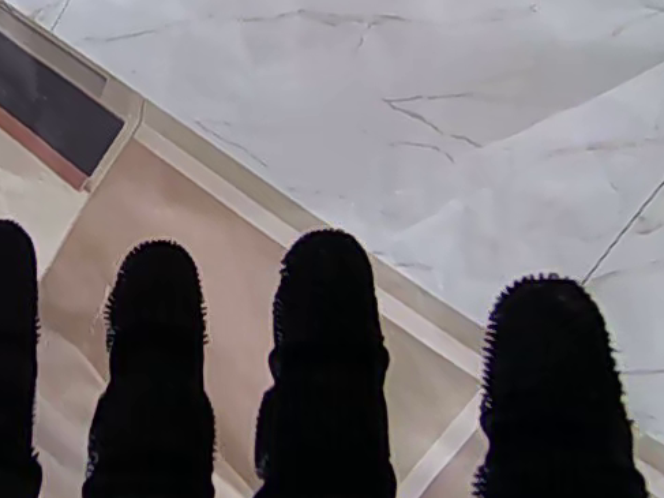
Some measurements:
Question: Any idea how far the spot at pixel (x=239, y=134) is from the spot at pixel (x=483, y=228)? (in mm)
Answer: 187

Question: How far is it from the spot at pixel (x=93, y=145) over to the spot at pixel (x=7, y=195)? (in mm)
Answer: 96

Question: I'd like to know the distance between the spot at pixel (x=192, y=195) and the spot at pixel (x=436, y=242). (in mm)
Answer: 183

